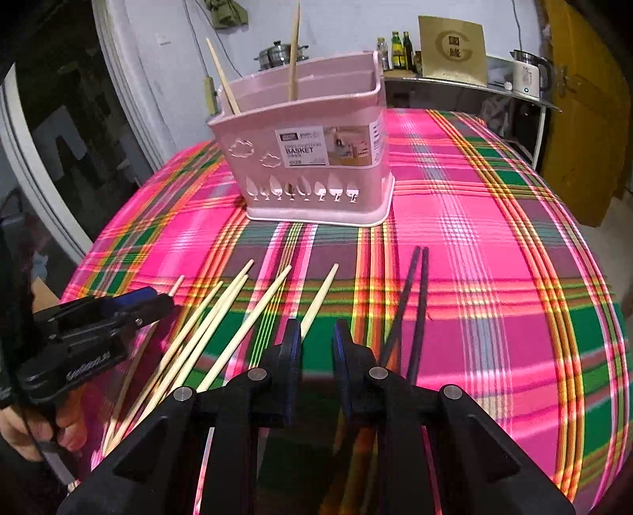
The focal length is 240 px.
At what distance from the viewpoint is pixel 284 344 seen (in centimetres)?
9.9

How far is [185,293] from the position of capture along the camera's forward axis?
0.20 metres

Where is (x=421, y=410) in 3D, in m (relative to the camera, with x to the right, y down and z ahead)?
(0.035, 0.047, 0.064)

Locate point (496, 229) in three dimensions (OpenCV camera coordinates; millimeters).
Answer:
(157, -32, 166)

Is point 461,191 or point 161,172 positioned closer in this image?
point 461,191

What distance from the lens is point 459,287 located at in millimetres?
143

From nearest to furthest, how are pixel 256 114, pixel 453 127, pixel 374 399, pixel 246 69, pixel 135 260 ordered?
pixel 374 399
pixel 256 114
pixel 135 260
pixel 453 127
pixel 246 69

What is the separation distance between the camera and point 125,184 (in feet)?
7.06

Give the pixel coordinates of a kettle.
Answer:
(528,73)

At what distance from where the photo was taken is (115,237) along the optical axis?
0.33 metres

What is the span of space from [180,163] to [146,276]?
0.38m

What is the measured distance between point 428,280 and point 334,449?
12.1 cm

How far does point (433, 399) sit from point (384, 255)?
4.82 inches

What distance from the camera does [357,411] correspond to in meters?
0.07

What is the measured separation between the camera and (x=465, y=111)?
3.234 feet

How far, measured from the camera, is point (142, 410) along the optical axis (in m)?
0.12

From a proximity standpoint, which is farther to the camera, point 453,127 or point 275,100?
point 453,127
